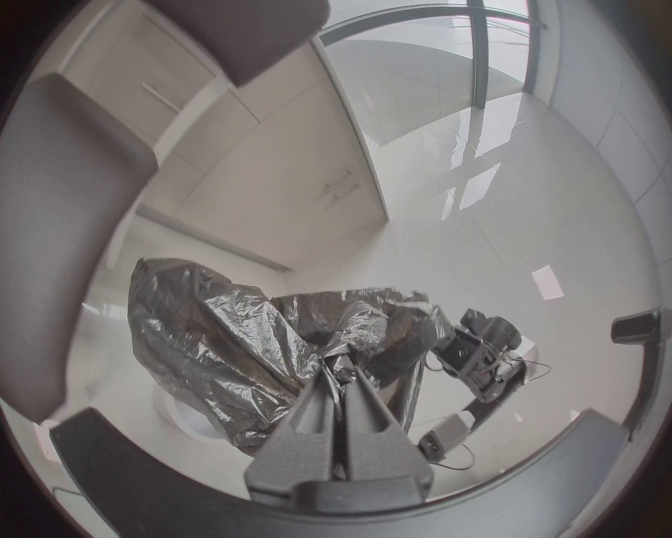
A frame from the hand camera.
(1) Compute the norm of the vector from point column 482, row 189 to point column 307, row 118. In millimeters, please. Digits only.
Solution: 1015
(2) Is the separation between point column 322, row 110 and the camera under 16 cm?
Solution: no
